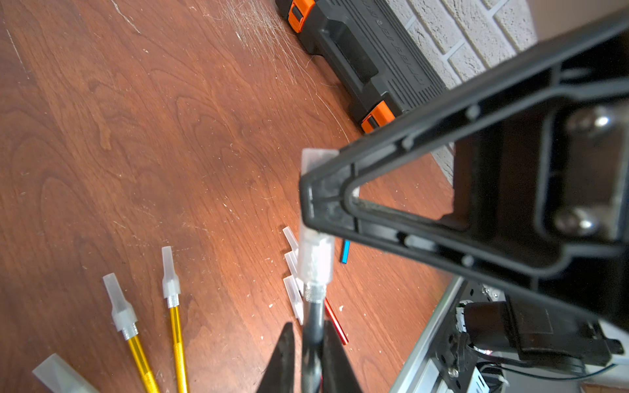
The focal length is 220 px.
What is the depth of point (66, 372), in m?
0.14
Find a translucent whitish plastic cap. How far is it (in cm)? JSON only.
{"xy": [123, 314], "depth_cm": 16.6}
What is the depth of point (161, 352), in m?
0.18
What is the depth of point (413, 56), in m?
0.46
